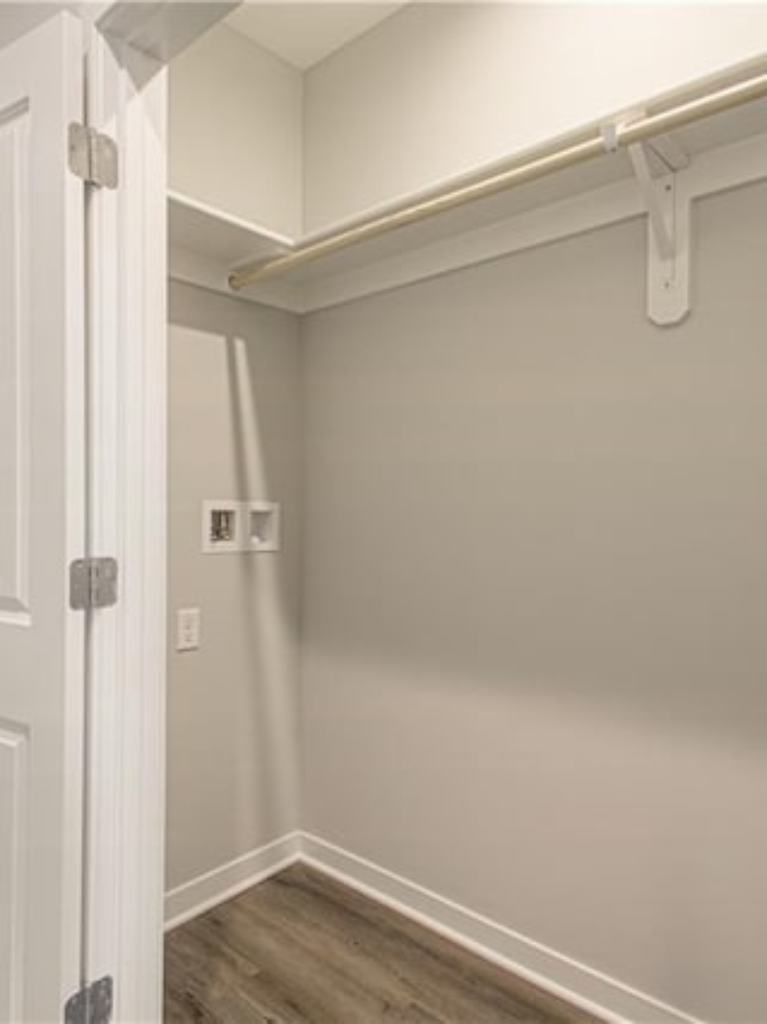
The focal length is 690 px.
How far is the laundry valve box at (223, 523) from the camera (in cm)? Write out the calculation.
Edges: (223, 500), (223, 552)
True size ≈ 17.9 cm
Apparent size = 552 - 500 = 52 px
Depth = focal length · true size / apparent size = 690 · 17.9 / 52 = 237.5 cm
